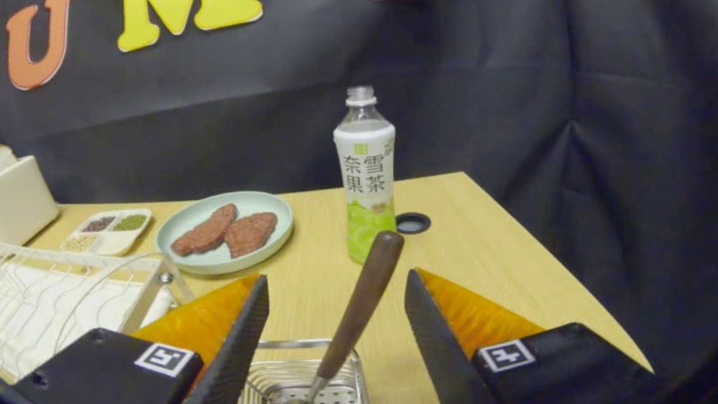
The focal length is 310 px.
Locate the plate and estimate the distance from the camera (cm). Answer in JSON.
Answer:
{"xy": [226, 262], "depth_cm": 33.8}

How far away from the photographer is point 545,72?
544 mm

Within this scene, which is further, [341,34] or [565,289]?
[341,34]

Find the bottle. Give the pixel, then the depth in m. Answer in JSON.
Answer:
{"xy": [367, 176], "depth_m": 0.286}

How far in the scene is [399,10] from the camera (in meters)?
0.484

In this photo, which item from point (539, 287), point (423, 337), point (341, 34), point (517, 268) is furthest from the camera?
point (341, 34)

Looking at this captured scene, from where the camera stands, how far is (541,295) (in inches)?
11.05

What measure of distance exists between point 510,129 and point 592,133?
211 millimetres

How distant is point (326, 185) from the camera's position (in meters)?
0.661

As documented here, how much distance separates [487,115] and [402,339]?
21.22 inches

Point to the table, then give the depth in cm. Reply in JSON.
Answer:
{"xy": [483, 253], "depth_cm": 37.3}

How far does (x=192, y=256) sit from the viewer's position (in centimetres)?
36.9

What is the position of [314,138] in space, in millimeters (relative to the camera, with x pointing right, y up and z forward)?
(-87, 144, 606)

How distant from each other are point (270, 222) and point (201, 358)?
360 mm

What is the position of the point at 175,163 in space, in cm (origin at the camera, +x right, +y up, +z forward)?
(-40.2, 8.3, 59.8)

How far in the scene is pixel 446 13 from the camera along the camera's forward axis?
49.1cm

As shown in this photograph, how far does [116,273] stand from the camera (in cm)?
32.8

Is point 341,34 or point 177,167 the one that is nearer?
point 341,34

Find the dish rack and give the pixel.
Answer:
[27, 292]

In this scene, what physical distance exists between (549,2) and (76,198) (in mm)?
1334

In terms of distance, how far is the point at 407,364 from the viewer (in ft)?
0.764
